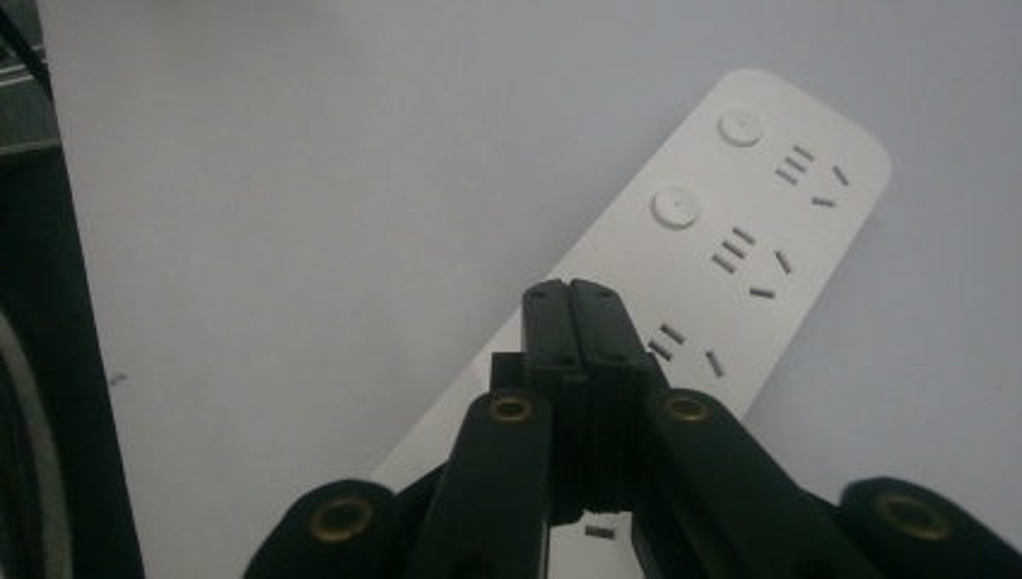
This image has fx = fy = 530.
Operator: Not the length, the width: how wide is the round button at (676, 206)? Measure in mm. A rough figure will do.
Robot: About 15 mm across.
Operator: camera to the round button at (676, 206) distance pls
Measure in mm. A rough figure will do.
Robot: The camera is 168 mm from the round button at (676, 206).
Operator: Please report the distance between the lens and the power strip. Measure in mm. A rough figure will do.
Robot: 166 mm from the camera.
